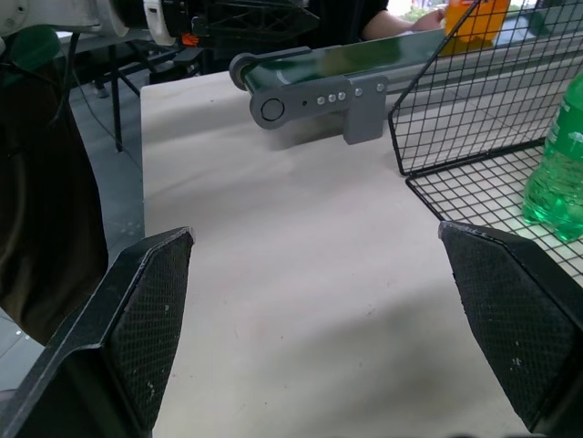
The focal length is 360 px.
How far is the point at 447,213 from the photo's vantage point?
290mm

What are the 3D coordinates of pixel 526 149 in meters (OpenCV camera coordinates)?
(0.234, -0.067, 0.345)

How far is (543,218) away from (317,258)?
169 mm

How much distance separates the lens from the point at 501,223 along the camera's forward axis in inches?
11.07

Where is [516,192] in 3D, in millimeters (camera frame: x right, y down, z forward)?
(197, -22, 304)

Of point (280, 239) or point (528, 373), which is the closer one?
point (528, 373)

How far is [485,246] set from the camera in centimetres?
8.1

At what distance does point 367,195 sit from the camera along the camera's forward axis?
31.5 cm

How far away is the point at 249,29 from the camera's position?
240 mm

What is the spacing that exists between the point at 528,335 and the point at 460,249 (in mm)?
29

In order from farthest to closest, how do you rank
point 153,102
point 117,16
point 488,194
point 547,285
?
1. point 153,102
2. point 488,194
3. point 117,16
4. point 547,285

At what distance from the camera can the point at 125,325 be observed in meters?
0.061

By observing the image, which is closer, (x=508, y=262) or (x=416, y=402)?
(x=508, y=262)

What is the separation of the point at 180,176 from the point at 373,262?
0.212 meters

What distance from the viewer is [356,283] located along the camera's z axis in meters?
0.243

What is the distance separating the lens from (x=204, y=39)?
242 millimetres

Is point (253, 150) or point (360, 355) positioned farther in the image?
point (253, 150)

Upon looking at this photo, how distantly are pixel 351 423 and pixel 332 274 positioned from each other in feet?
0.315

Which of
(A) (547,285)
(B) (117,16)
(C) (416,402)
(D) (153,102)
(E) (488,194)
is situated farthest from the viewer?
(D) (153,102)

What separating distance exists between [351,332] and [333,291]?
32mm

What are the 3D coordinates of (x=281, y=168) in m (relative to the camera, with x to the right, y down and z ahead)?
(-0.006, -0.050, 0.360)

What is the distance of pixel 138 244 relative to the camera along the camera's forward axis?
0.081m

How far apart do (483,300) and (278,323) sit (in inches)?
6.29
